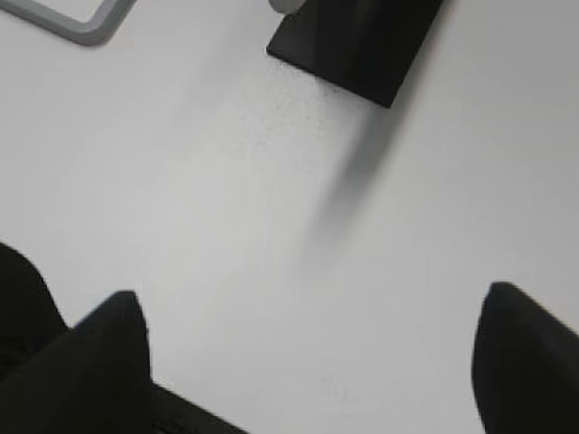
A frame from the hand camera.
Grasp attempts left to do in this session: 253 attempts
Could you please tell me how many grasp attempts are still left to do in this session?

There are 253 attempts left to do in this session.

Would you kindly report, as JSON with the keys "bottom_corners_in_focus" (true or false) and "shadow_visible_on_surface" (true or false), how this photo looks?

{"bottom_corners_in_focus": false, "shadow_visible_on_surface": true}

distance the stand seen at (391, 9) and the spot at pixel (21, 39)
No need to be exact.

21 centimetres

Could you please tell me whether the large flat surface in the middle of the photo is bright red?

No, the surface is a pale white or light grey.

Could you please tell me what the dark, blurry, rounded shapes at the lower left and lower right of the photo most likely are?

The gripper's fingers

